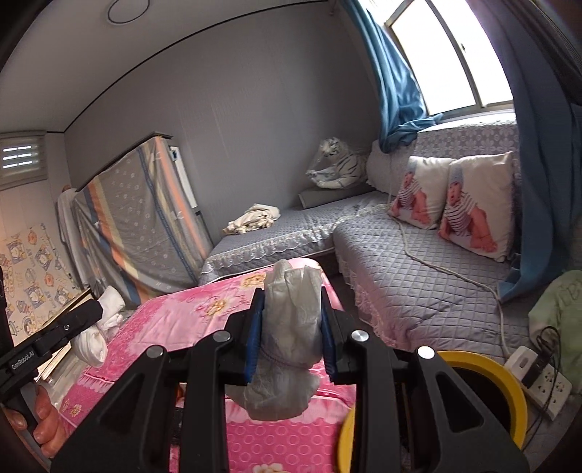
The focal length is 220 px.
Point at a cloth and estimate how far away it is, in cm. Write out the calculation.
Position in the image: (261, 215)
Endpoints: (228, 223), (279, 211)
Span in pixels = sqrt((279 - 228)^2 + (223 - 211)^2) = 52 px
Real span: about 48.0 cm
Distance from the camera = focal length * real span / span in pixels = 220 * 48.0 / 52 = 203.1 cm
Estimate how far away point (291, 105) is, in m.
2.10
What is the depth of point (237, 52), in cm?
187.1
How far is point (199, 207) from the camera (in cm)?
236.7
